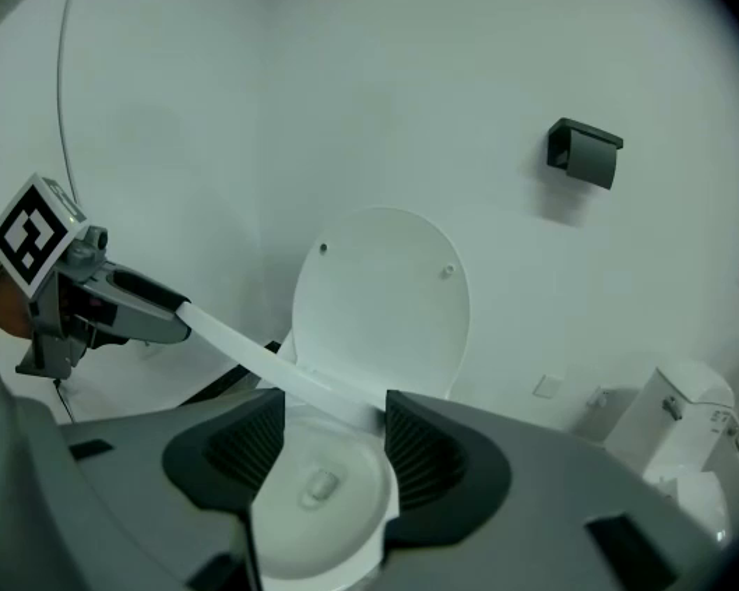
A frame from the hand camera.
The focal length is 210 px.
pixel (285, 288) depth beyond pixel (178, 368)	31.7 cm
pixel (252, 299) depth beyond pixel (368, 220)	52.0 cm
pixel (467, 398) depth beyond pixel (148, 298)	58.3 cm
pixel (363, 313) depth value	42.0 cm
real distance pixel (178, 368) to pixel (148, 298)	68.7 cm
